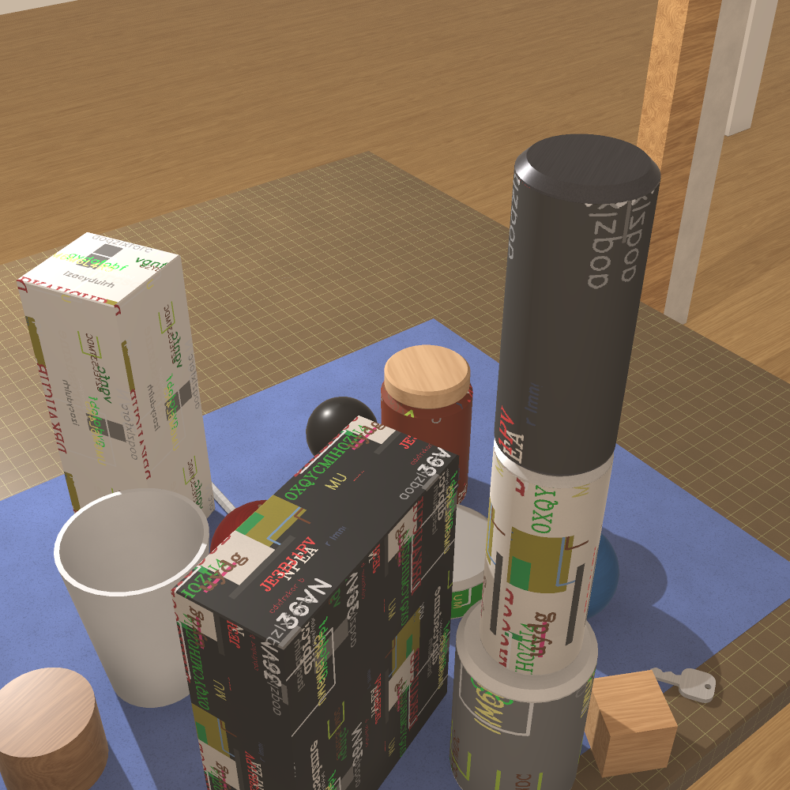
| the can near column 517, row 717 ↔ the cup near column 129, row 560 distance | 26.5 cm |
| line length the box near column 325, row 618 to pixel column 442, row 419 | 27.7 cm |
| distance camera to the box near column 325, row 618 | 45.6 cm |
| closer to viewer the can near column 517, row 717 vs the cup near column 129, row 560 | the can |
